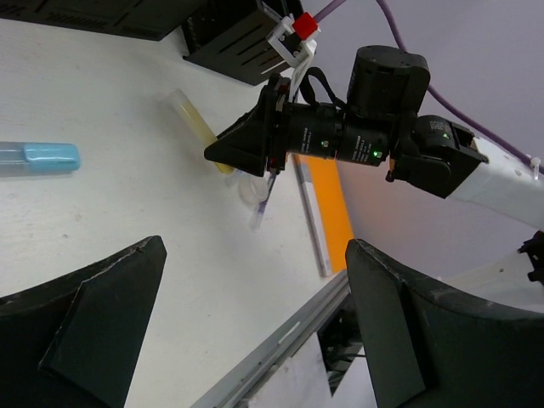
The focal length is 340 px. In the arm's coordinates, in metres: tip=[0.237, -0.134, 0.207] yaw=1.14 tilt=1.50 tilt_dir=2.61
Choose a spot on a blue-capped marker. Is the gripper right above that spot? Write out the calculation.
Blue-capped marker: at (21, 159)
Where the gripper would land: (45, 309)
Error right in the image ~ -0.060 m
Error up in the image ~ 0.094 m
Image right, in the arm's axes = (cos(yaw), sin(yaw)) = (cos(1.14), sin(1.14)) = (0.418, 0.909)
Image up, in the arm's axes = (-sin(yaw), cos(yaw)) = (-0.909, 0.418)
Move = error right * image right + error up * image up = -0.060 * (0.418, 0.909) + 0.094 * (-0.909, 0.418) = (-0.111, -0.015) m
New position = tip + move = (0.237, -0.134) + (-0.111, -0.015) = (0.126, -0.149) m
Distance to move = sqrt((-0.111)**2 + (-0.015)**2) = 0.112 m
Lined up (within 0.02 m)? 0.112 >= 0.02, so no
